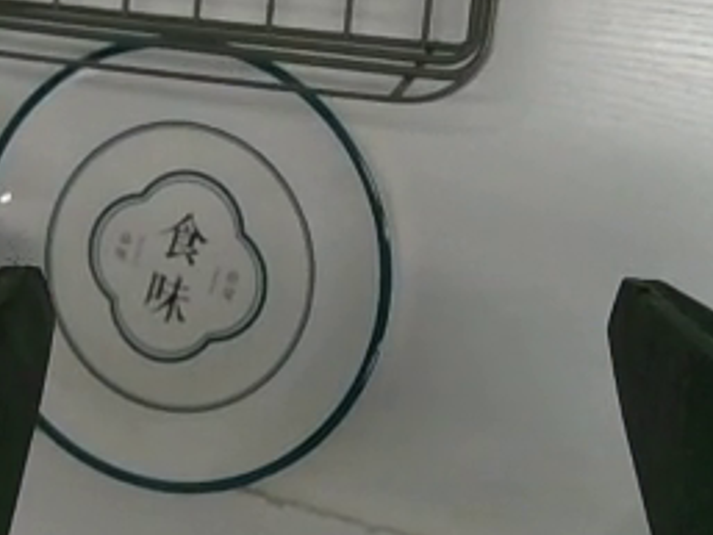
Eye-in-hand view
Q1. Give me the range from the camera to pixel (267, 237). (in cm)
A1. 43.3

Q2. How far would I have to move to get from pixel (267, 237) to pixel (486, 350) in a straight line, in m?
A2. 0.096

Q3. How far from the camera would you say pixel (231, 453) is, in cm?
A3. 45.0

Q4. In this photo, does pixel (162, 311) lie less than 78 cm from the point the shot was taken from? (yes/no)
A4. Yes.

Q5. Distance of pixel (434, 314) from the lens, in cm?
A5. 42.2

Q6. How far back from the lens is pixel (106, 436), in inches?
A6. 18.2

